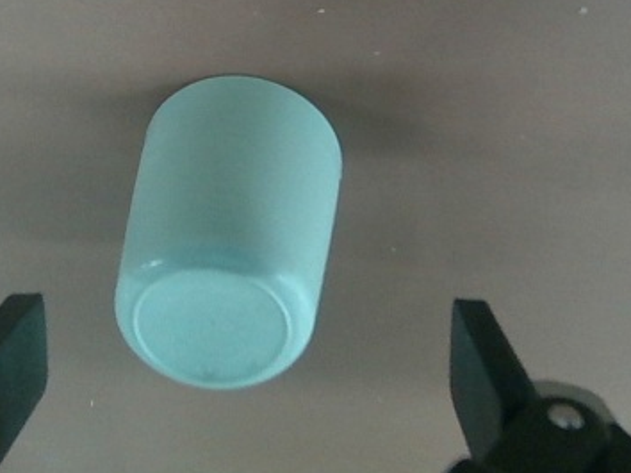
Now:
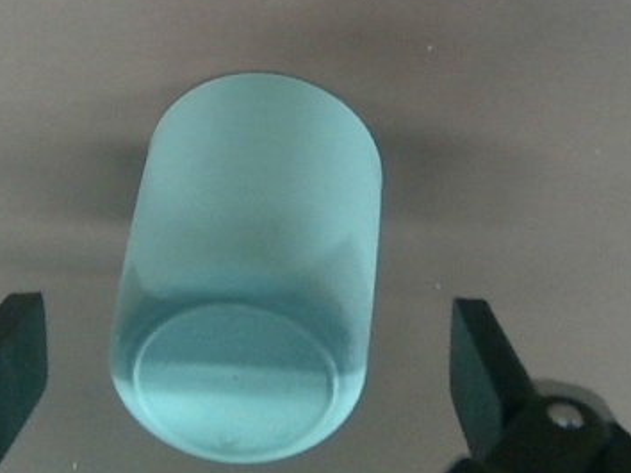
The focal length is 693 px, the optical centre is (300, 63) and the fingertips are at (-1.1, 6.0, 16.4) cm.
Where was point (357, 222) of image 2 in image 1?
[317, 204]
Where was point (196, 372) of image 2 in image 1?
[183, 320]
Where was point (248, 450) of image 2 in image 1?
[225, 378]
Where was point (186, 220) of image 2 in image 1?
[174, 205]
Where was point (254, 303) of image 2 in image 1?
[227, 268]
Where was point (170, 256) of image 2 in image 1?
[161, 232]
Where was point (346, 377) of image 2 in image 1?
[300, 323]
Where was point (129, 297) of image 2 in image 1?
[128, 263]
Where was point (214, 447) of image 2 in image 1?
[199, 376]
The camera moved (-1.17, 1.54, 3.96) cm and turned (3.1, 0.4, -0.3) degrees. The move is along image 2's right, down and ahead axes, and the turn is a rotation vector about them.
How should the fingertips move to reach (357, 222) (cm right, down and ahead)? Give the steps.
Same point in image 1: (317, 204)
Lens distortion: small
With the camera's turn undone = (317, 204) rotated by (-3.1, -0.4, 0.3) degrees = (311, 244)
Shift in x = 311 − 357 = -46 px
Pixels from centre = 311 − 300 = 11 px
Depth = (focal length × move right − pixels from centre × move ahead) / shift = (693 × (-1.17) − 11 × 3.96) / (-46) = (-810.81 − 43.56) / (-46) = -854.37 / (-46) = 18.6 cm
Right of the camera = (x − centre x) × depth / focal length = (357 − 300) × 18.6 / 693 = 1.5 cm
Down from the camera = (y − centre y) × depth / focal length = (222 − 63) × 18.6 / 693 = 4.3 cm
From the fingertips = (right, down, depth) − fingertips = (1.5, 4.3, 18.6) − (-1.1, 6.0, 16.4) = (2.6, -1.7, 2.2) cm
Would the fingertips close on that exact spot? no
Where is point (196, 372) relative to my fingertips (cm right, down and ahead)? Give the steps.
Same point in image 1: (183, 320)
Lens distortion: small
With the camera's turn undone = (183, 320) rotated by (-3.1, -0.4, 0.3) degrees = (174, 363)
Shift in x = 174 − 196 = -22 px
Pixels from centre = 174 − 300 = -126 px
Depth = (focal length × move right − pixels from centre × move ahead) / shift = (693 × (-1.17) − (-126) × 3.96) / (-22) = (-810.81 − (-498.96)) / (-22) = -311.85 / (-22) = 14.2 cm
Right of the camera = (x − centre x) × depth / focal length = (196 − 300) × 14.2 / 693 = -2.1 cm
Down from the camera = (y − centre y) × depth / focal length = (372 − 63) × 14.2 / 693 = 6.3 cm
From the fingertips = (right, down, depth) − fingertips = (-2.1, 6.3, 14.2) − (-1.1, 6.0, 16.4) = (-1.0, 0.3, -2.2) cm
Would the fingertips close on that exact spot? yes
